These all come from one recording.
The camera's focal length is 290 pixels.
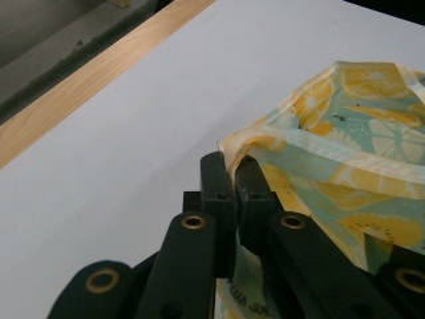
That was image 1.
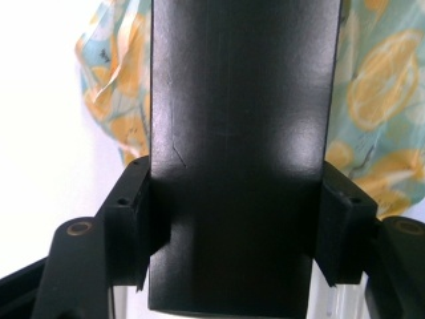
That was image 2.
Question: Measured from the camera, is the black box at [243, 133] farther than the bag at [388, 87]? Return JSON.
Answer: {"result": false}

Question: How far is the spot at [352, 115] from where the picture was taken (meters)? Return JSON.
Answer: {"result_m": 0.173}

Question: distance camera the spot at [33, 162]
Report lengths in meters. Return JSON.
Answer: {"result_m": 0.289}

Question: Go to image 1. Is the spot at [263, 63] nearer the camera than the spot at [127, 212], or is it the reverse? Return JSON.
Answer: {"result": "spot at [127, 212]"}

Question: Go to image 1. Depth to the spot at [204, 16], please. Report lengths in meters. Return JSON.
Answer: {"result_m": 0.423}

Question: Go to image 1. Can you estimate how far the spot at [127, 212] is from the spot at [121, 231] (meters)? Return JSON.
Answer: {"result_m": 0.019}

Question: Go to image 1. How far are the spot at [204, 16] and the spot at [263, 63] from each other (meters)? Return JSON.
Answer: {"result_m": 0.130}

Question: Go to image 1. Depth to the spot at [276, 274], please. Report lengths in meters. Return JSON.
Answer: {"result_m": 0.074}

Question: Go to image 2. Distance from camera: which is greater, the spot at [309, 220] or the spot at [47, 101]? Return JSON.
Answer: {"result": "spot at [47, 101]"}

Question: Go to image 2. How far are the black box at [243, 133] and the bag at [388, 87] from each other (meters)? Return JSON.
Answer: {"result_m": 0.130}

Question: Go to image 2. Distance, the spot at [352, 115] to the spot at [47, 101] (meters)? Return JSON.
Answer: {"result_m": 0.275}

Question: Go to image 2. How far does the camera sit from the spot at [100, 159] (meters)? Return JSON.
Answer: {"result_m": 0.275}

